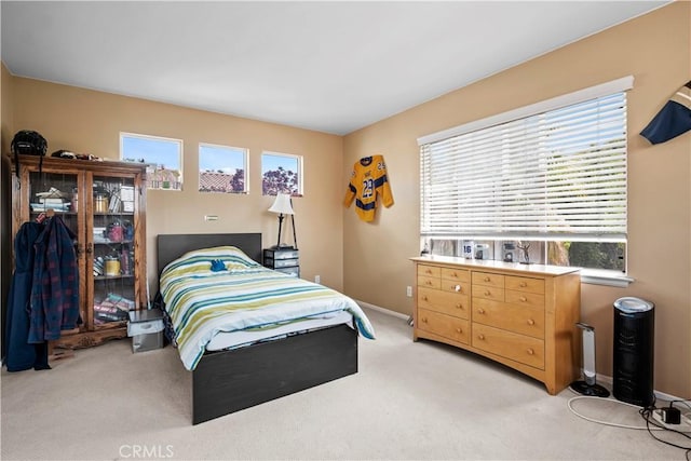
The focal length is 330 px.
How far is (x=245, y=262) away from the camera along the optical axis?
13.2ft

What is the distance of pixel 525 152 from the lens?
300 cm

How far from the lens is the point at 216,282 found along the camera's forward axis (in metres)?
3.10

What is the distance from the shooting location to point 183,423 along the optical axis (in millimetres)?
2014

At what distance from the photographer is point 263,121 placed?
467 centimetres

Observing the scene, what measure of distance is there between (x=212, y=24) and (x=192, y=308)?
2.07 metres

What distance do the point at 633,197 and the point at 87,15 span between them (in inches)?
160

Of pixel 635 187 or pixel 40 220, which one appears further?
pixel 40 220

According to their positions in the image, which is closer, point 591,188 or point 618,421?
point 618,421

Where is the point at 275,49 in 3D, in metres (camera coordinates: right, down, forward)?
(-0.58, -1.51, 2.74)

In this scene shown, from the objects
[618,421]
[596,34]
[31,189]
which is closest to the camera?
[618,421]

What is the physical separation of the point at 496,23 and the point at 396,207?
2.35 meters

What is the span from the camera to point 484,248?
322cm

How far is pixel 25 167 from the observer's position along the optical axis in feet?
9.67

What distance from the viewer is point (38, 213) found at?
308 centimetres

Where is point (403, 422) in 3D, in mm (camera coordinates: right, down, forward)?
(354, 1177, 2018)

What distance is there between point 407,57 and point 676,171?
2.11 metres

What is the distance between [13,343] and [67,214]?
1.20 metres

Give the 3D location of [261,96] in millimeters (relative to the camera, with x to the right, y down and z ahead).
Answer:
(-958, -1533, 3771)

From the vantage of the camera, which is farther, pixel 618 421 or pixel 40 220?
pixel 40 220

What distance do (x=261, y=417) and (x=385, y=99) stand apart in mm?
3409

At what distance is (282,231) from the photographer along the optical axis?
15.9 feet

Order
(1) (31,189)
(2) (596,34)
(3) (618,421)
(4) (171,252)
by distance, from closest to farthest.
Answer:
(3) (618,421), (2) (596,34), (1) (31,189), (4) (171,252)
